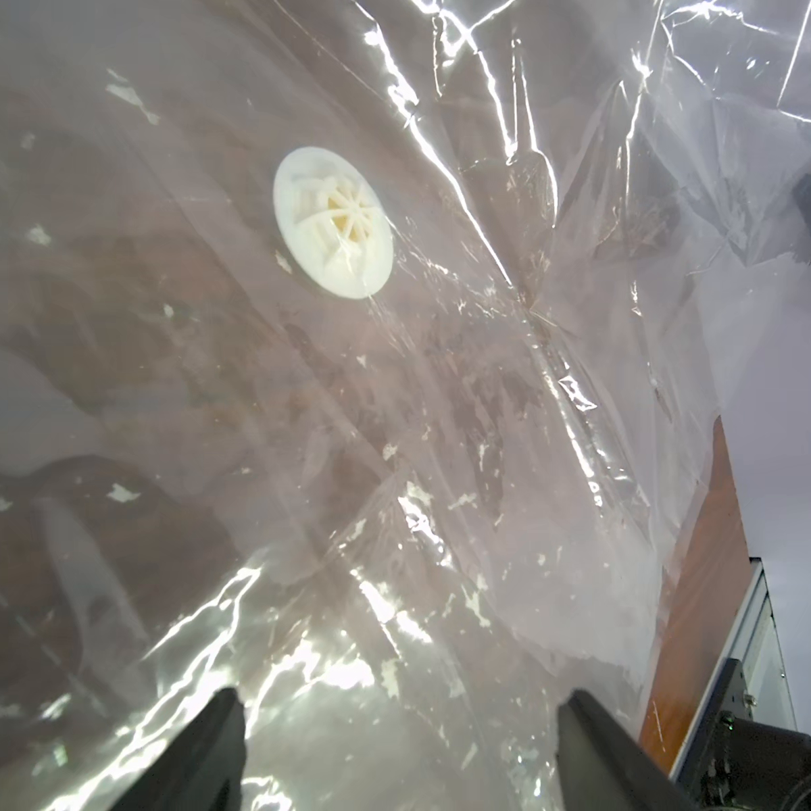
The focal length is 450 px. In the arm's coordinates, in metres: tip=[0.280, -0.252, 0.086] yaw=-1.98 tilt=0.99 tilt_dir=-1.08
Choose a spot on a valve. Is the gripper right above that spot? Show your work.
Valve: pixel (332, 224)
Where the gripper would land: (254, 631)
Gap right in the picture: about 0.009 m
Gap up in the picture: about 0.129 m
Picture right, in the arm's axes = (cos(yaw), sin(yaw)) = (cos(-1.98), sin(-1.98)) = (-0.398, -0.917)
Picture up, in the arm's axes = (-sin(yaw), cos(yaw)) = (0.917, -0.398)
Move = gap right * picture right + gap up * picture up = 0.009 * (-0.398, -0.917) + 0.129 * (0.917, -0.398) = (0.115, -0.060) m
Goal = tip + move = (0.280, -0.252) + (0.115, -0.060) = (0.395, -0.312) m
Distance to move = sqrt(0.115^2 + (-0.060)^2) = 0.130 m
Lined up (within 0.02 m)? 0.130 >= 0.02, so no
